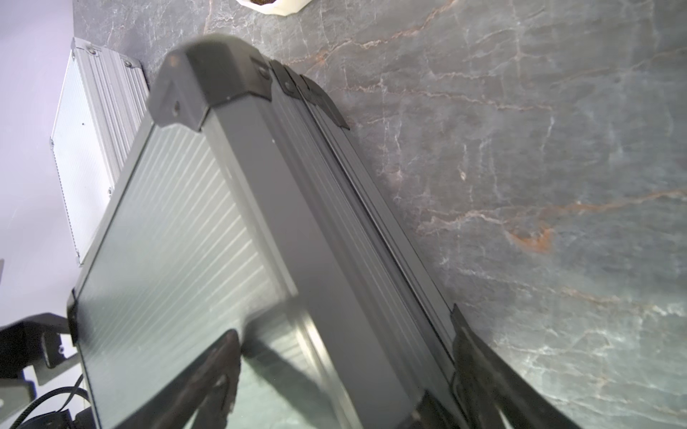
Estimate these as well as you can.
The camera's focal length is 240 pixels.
Say which is more distant from the camera: the spot at [413, 115] or the spot at [250, 325]. The spot at [413, 115].
Camera-to-spot at [587, 343] range (centimetres)? 11.8cm.
dist the spot at [280, 271] to the spot at [540, 366] (centimetres)? 14.8cm.
Give me the depth of the spot at [507, 101]. Use centimetres. 12.8cm.
